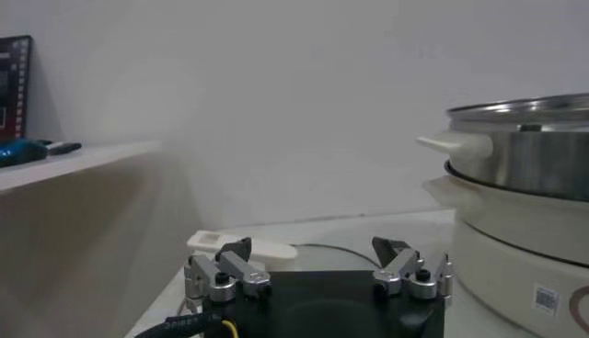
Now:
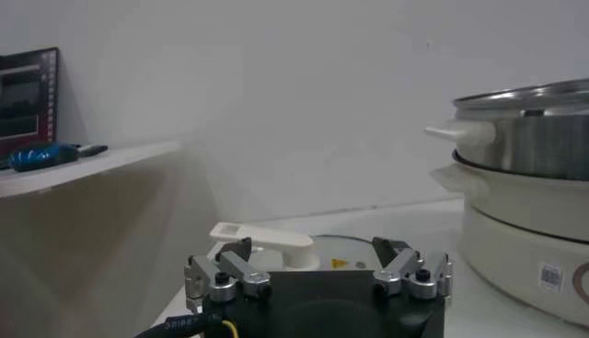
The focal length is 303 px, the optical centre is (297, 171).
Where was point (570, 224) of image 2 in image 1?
[567, 245]
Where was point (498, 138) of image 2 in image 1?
[494, 152]
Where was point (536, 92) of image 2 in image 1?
[530, 105]
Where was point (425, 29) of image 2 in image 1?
[418, 36]
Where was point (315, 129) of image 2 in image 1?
[303, 134]
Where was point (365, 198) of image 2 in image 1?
[352, 206]
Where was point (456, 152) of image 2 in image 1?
[448, 163]
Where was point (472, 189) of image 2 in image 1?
[465, 204]
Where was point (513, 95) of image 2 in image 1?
[505, 107]
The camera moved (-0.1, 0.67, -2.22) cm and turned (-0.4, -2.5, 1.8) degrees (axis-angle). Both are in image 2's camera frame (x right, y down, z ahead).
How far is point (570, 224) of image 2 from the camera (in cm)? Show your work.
Match in image 1: (567, 245)
Lens distortion: small
Corrected for the turn = (567, 245) rotated by (0.4, 2.5, -1.8) degrees = (594, 237)
Parallax in x = 594 - 570 = 24 px
Pixels from centre = 594 - 297 = 297 px
Depth = (focal length * move right - pixels from centre * move ahead) / parallax = (303 * (-0.1) - 297 * (-2.22)) / 24 = (-30.3 - (-659.34)) / 24 = 629.04 / 24 = 26.2 cm
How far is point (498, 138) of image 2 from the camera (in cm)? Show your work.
Match in image 1: (494, 152)
Lens distortion: small
Corrected for the turn = (494, 152) rotated by (0.4, 2.5, -1.8) degrees = (513, 143)
Parallax in x = 513 - 498 = 15 px
Pixels from centre = 513 - 297 = 216 px
Depth = (focal length * move right - pixels from centre * move ahead) / parallax = (303 * (-0.1) - 216 * (-2.22)) / 15 = (-30.3 - (-479.52)) / 15 = 449.22 / 15 = 29.9 cm
